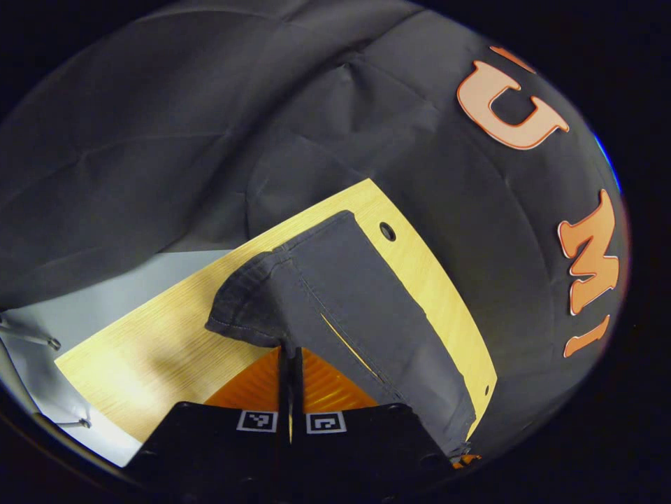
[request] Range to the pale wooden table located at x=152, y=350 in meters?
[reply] 0.147
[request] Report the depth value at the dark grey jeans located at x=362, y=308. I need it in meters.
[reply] 0.356
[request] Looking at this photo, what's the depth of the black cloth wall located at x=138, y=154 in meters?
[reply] 0.298
